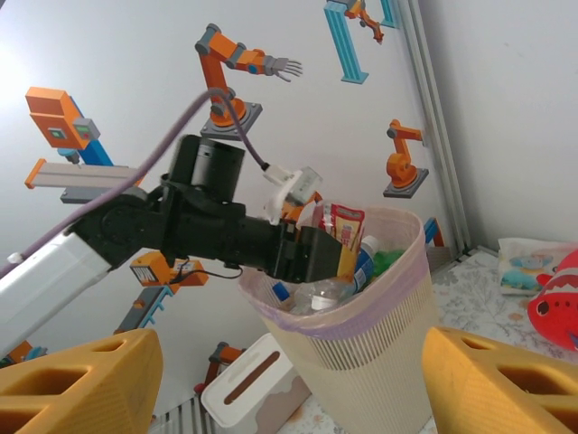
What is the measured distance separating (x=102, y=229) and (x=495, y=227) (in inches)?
33.05

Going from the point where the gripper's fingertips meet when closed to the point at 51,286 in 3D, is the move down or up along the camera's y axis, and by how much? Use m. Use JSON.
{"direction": "down", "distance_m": 0.030}

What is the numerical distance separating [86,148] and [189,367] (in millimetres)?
492

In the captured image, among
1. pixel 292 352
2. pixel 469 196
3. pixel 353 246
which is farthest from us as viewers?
pixel 469 196

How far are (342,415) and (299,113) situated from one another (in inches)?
20.86

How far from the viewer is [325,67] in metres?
0.689

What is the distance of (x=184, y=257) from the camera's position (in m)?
0.360

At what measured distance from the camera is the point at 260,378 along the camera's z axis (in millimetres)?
644

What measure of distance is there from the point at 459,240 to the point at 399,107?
1.227 ft

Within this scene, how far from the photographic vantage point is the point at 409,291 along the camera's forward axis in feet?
1.441

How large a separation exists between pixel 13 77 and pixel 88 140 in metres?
0.131

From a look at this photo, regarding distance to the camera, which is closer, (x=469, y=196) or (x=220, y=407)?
(x=220, y=407)

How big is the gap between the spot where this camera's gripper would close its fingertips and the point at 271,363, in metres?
0.630

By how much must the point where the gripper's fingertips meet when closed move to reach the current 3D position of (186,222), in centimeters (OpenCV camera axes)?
(-10.0, -2.8, 25.0)

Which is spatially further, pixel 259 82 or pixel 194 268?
pixel 194 268

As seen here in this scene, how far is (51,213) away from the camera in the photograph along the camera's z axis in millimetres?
606

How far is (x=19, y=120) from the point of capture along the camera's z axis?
0.556m

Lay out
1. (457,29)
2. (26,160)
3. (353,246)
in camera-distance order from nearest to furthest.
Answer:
(353,246) → (26,160) → (457,29)

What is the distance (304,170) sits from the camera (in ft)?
1.367

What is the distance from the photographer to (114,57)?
1.882ft

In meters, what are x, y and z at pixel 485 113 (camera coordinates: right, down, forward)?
(0.399, -0.209, 0.720)

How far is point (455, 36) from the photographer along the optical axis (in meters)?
0.701

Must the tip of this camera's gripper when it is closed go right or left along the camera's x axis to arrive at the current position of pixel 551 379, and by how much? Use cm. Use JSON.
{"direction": "right", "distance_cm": 5.1}

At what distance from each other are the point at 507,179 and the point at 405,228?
1.196ft

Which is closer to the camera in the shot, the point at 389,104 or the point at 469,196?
the point at 389,104

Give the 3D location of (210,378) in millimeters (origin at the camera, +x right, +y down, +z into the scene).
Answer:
(-176, 361, 789)

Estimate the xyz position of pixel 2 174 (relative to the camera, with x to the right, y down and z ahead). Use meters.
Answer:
(-0.464, -0.068, 0.568)
